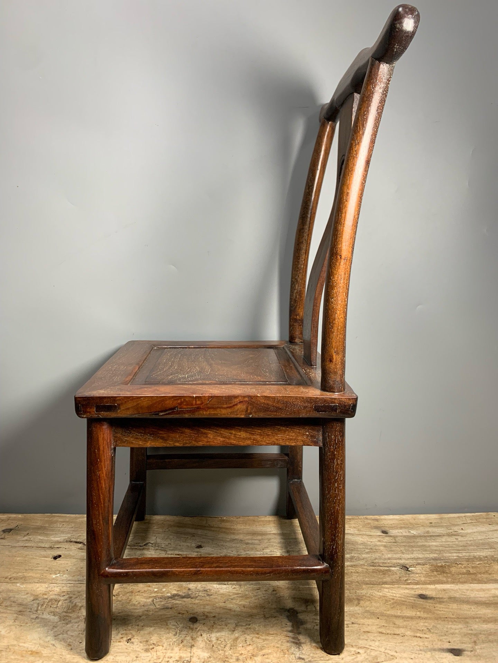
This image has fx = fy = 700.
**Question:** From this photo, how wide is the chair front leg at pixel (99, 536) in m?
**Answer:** 0.026 meters

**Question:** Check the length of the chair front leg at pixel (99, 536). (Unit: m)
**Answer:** 0.260 meters

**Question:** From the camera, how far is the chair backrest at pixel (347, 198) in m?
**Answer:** 0.738 meters

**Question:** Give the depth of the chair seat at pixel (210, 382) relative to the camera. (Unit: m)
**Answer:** 0.796 meters

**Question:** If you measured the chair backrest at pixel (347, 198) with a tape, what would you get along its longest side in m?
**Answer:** 0.426 meters

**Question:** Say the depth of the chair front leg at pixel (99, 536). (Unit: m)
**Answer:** 0.761 meters

